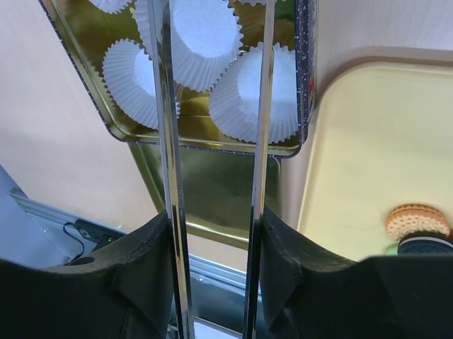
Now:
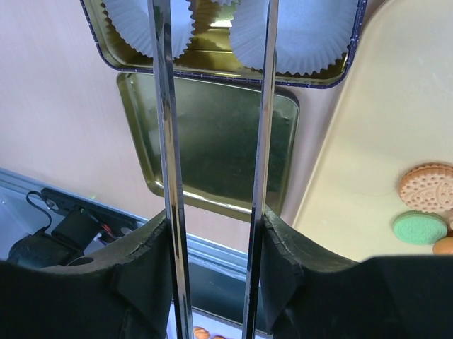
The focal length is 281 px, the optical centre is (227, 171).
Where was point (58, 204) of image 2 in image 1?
[90, 233]
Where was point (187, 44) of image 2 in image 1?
[178, 117]
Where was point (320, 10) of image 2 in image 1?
[279, 91]
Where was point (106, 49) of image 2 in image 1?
[114, 124]
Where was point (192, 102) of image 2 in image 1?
[191, 153]
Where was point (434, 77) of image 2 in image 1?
[393, 133]
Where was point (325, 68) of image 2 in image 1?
[288, 138]
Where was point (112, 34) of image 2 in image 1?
[118, 112]
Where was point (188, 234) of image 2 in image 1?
[204, 260]
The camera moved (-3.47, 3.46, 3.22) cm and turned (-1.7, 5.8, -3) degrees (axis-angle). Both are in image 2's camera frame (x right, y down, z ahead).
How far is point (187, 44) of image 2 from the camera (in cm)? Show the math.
Same point in image 1: (178, 117)
Lens distortion: small
Corrected for the turn = (178, 117) rotated by (1.7, -5.8, 3) degrees = (151, 104)
Shift in y = 104 - 44 = 60 px
Pixels from centre = 104 - 171 = -67 px
Depth = (focal length × move down - pixels from centre × move ahead) / shift = (281 × 3.46 - (-67) × 3.22) / 60 = (972.26 - (-215.74)) / 60 = 1188 / 60 = 19.8 cm
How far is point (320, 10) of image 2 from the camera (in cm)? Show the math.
Same point in image 1: (279, 91)
Lens distortion: small
Corrected for the turn = (279, 91) rotated by (1.7, -5.8, 3) degrees = (255, 85)
Shift in y = 85 - 10 = 75 px
Pixels from centre = 85 - 171 = -86 px
Depth = (focal length × move down - pixels from centre × move ahead) / shift = (281 × 3.46 - (-86) × 3.22) / 75 = (972.26 - (-276.92)) / 75 = 1249.18 / 75 = 16.7 cm
